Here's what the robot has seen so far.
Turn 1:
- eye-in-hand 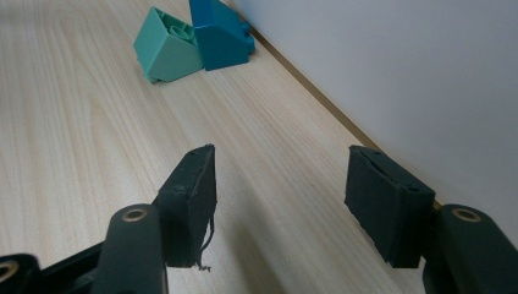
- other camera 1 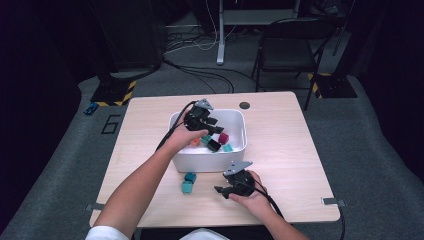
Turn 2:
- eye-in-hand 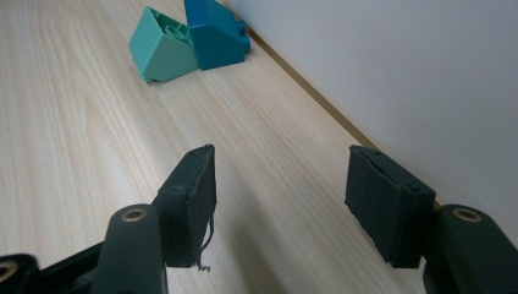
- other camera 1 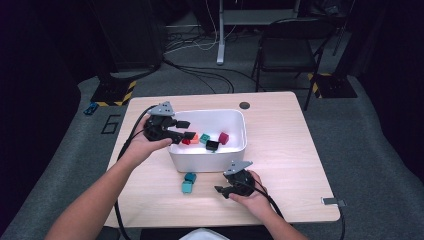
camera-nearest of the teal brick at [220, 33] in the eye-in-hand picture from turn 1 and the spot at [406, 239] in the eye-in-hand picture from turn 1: spot at [406, 239] in the eye-in-hand picture from turn 1
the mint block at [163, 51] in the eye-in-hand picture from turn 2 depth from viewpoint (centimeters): 15.0
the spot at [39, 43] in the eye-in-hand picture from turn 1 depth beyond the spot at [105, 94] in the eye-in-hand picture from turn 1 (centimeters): 2.9
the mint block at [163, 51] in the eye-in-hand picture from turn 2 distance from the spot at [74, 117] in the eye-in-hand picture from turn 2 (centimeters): 6.8
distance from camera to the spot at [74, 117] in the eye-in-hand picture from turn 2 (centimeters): 15.8
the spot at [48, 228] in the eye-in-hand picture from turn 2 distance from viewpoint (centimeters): 12.5
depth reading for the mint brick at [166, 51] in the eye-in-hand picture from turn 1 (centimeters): 15.0
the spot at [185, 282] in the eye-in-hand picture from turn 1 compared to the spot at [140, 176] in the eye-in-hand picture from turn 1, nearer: spot at [185, 282] in the eye-in-hand picture from turn 1
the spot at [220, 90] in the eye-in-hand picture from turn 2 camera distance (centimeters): 16.2
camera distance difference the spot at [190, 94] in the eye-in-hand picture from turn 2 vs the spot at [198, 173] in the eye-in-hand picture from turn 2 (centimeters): 8.6
